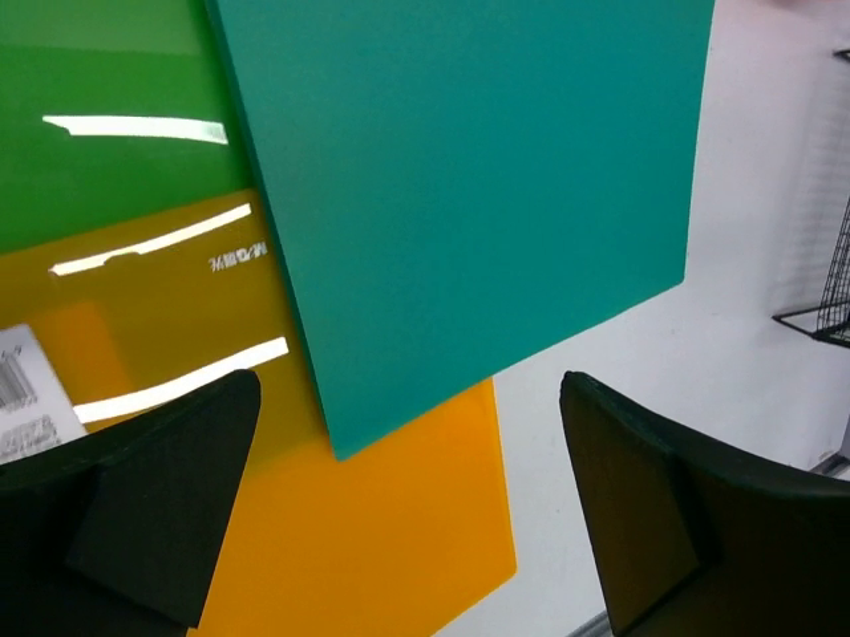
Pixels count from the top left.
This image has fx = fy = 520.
**Question:** Tell me which way, left or right, the TCP should go for the white barcode label at (27, 384).
**Answer:** left

**Question:** How far does the arm still need to advance before the fingertips are even with the white barcode label at (27, 384)?
**Answer:** 1.5 centimeters

